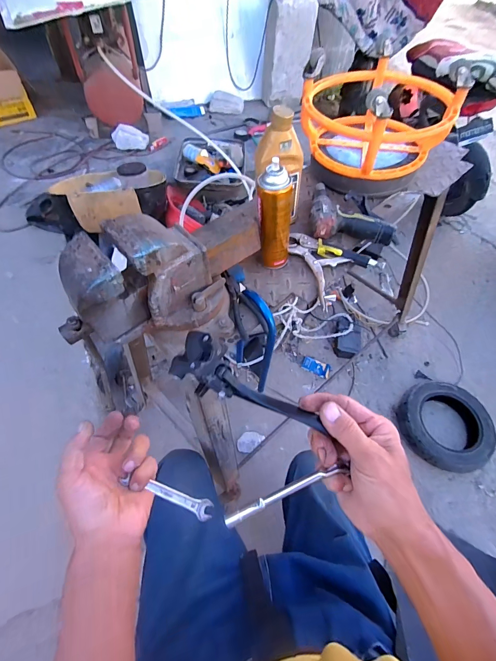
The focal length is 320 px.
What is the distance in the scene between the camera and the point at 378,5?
1.480 meters

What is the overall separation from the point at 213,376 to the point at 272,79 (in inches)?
67.65

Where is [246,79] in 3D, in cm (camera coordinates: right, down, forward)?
(-0.7, -125.6, 162.3)

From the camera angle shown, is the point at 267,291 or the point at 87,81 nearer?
the point at 267,291

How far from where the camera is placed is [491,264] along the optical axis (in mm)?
1582

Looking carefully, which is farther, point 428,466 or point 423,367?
point 423,367

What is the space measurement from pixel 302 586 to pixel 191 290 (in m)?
0.518

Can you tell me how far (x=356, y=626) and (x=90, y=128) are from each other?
177.3 cm

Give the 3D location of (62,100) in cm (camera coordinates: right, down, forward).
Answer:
(-91.3, -113.6, 159.7)

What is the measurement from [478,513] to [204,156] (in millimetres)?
1560

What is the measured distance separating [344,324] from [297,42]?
1.238 metres

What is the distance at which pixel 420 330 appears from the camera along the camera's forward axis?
1.367m

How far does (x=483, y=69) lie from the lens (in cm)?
122.3

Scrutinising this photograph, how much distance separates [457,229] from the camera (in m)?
1.696

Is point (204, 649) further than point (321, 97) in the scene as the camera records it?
No

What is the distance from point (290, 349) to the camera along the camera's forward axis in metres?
1.325

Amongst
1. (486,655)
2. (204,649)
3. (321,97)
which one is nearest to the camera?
(486,655)

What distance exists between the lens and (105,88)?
1275mm

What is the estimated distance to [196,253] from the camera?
49.0 cm

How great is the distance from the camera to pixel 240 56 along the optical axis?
1573 millimetres

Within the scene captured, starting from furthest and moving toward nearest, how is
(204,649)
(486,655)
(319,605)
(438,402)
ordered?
1. (438,402)
2. (319,605)
3. (204,649)
4. (486,655)

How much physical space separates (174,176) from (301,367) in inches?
35.22

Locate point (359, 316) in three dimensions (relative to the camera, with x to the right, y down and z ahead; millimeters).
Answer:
(488, -63, 1425)
